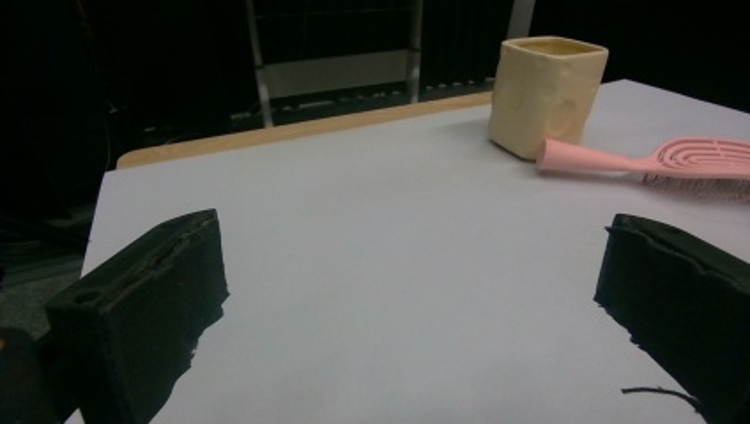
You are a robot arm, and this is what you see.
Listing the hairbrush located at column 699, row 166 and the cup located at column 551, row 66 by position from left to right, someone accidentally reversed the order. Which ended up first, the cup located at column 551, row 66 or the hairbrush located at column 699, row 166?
the hairbrush

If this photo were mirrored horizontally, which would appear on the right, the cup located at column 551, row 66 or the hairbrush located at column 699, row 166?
the cup

